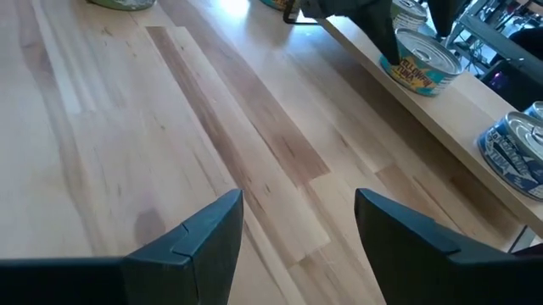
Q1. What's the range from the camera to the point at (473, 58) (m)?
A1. 2.823 m.

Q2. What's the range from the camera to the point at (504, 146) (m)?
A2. 0.250 m.

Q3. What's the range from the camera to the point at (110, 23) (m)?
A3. 0.273 m.

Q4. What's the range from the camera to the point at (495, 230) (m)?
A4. 0.274 m.

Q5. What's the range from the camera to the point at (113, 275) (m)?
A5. 0.035 m.

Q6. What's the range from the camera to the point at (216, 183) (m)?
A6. 0.200 m.

